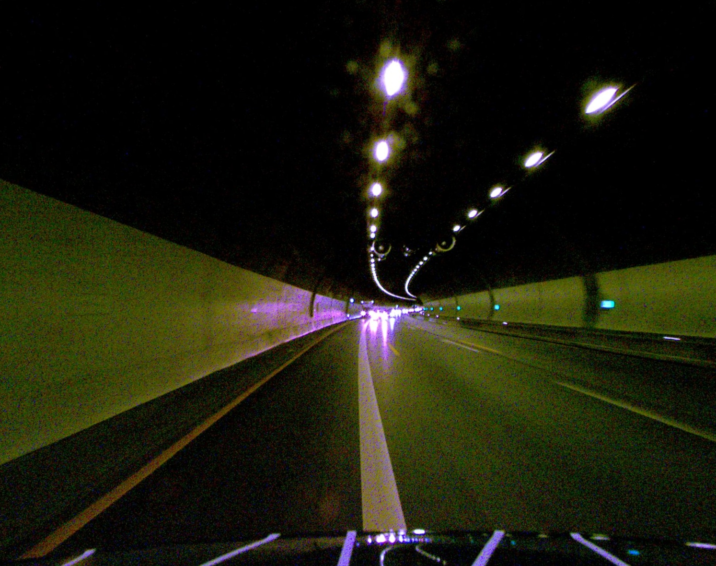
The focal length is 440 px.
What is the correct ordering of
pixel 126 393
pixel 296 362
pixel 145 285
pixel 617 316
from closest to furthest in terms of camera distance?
pixel 126 393 < pixel 145 285 < pixel 296 362 < pixel 617 316

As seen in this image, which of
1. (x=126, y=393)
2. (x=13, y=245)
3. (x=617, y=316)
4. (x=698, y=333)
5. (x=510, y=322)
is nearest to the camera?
(x=13, y=245)

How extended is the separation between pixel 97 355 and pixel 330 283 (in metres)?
34.9

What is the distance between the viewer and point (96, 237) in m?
6.30

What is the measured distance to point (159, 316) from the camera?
8.70 metres

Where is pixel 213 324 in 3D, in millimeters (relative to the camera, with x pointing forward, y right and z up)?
(11971, -3994, -1163)

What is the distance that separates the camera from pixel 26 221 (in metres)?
5.04

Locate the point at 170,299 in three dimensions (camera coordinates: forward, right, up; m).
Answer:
(9.22, -3.98, -0.37)

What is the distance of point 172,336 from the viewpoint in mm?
9217

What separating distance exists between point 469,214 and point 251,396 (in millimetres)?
23103

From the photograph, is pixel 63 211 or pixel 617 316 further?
pixel 617 316

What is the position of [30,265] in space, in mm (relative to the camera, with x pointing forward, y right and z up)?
(5225, -3932, 197)

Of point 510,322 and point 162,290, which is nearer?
point 162,290

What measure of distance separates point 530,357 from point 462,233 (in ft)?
66.3

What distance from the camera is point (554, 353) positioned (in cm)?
1595

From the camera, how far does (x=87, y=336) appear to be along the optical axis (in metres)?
6.33

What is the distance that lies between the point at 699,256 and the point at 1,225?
20.0 meters

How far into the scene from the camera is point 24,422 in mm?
4859

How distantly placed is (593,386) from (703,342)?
10281mm

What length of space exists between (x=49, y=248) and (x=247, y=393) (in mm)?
4462

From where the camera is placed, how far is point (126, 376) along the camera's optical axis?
23.5ft

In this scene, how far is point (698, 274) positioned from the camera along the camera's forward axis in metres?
16.5
